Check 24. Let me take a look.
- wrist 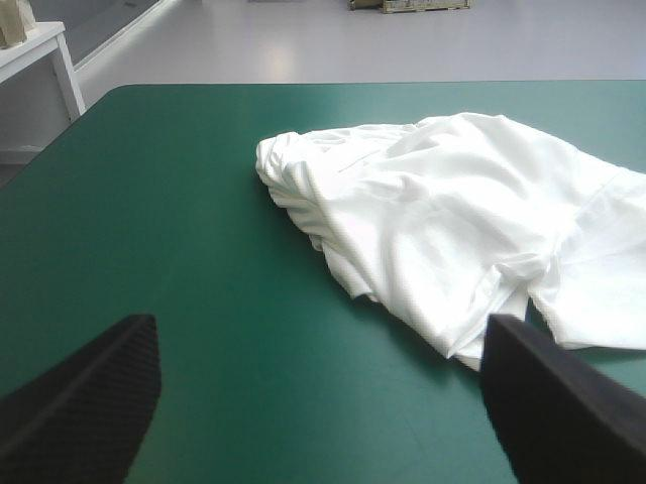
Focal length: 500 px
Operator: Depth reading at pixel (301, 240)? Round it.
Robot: 15 inches
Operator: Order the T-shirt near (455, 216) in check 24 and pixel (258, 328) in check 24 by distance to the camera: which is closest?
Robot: pixel (258, 328) in check 24
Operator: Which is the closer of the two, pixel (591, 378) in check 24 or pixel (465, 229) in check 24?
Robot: pixel (591, 378) in check 24
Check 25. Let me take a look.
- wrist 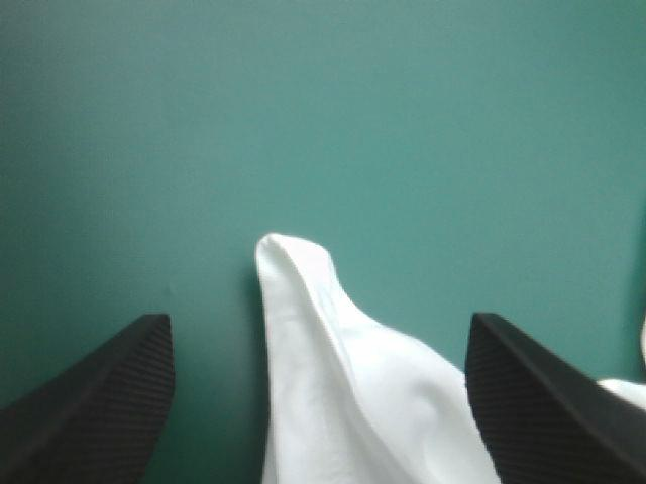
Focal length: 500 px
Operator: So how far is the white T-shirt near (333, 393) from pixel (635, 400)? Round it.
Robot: 4 inches
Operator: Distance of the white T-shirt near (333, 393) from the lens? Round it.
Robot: 6 inches
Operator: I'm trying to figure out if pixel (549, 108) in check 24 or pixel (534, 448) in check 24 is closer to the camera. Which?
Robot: pixel (534, 448) in check 24
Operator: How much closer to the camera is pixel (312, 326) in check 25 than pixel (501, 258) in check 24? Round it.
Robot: 7 inches
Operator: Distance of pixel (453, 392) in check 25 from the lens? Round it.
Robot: 6 inches
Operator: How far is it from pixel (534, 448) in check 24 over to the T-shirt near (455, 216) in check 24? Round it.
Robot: 12 inches
